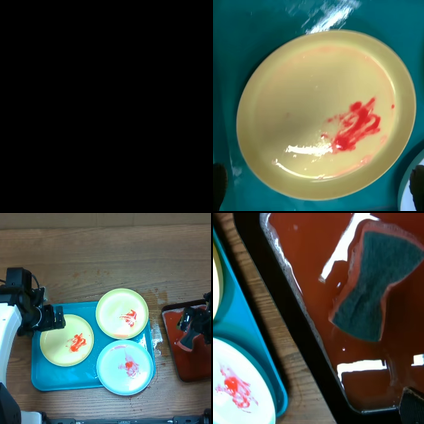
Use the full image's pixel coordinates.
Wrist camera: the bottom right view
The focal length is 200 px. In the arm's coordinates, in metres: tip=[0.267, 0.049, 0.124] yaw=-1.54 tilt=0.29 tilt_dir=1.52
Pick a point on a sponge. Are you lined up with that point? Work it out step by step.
Sponge: at (377, 283)
Where the gripper would land: (336, 319)
Gap right in the image ~ 0.031 m
Gap up in the image ~ 0.035 m
Image right, in the arm's axes = (cos(yaw), sin(yaw)) = (cos(-1.54), sin(-1.54)) = (0.031, -1.000)
Image up, in the arm's axes = (-sin(yaw), cos(yaw)) = (1.000, 0.031)
Move = gap right * image right + gap up * image up = 0.031 * (0.031, -1.000) + 0.035 * (1.000, 0.031) = (0.036, -0.030) m
Target = tip + move = (0.267, 0.049) + (0.036, -0.030) = (0.303, 0.019) m
Distance to move = sqrt(0.036**2 + (-0.030)**2) = 0.047 m
Lined up (within 0.02 m)? 0.047 >= 0.02, so no
